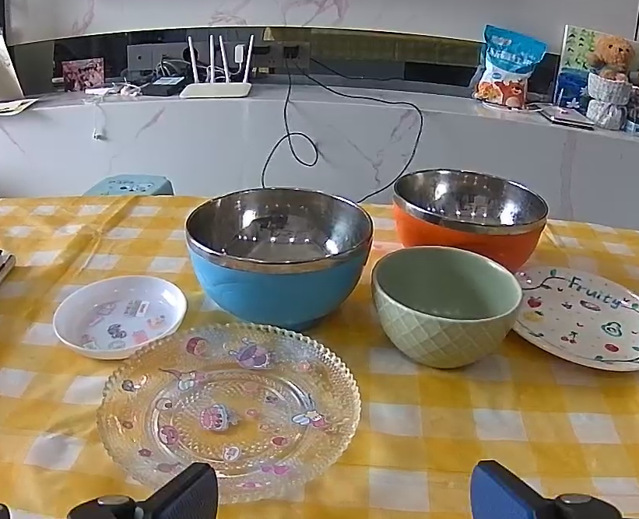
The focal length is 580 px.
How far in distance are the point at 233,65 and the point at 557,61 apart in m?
1.01

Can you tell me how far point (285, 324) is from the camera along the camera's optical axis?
387 mm

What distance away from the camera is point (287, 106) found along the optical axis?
5.161ft

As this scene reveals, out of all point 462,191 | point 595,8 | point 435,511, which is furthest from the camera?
point 595,8

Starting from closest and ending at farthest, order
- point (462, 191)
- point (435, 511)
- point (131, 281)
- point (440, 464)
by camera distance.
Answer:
point (435, 511), point (440, 464), point (131, 281), point (462, 191)

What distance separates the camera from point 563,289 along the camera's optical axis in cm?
46.4

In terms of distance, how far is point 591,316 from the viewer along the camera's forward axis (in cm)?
42.5

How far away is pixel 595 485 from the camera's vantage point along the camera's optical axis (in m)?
0.28

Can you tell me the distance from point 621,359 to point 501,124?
1.30 metres

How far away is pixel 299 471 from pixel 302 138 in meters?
1.40

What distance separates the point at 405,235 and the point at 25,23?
72.59 inches

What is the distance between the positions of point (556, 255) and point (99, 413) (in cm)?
42.5

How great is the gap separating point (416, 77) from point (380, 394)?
5.317 feet

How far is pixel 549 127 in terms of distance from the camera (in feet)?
5.08

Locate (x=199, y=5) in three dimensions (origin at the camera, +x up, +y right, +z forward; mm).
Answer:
(809, -377, 1690)

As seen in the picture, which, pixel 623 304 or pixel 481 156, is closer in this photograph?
pixel 623 304

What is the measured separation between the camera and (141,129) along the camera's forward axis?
161.2 centimetres

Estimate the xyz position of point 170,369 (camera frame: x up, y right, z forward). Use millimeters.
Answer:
(-67, -94, 352)

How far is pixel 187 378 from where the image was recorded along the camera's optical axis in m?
0.35

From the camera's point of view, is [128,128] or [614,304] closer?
[614,304]

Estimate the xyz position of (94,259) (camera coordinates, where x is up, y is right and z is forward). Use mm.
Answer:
(4, -200, 494)

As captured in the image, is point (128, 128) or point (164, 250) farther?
point (128, 128)

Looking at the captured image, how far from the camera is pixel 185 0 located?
168.2 cm
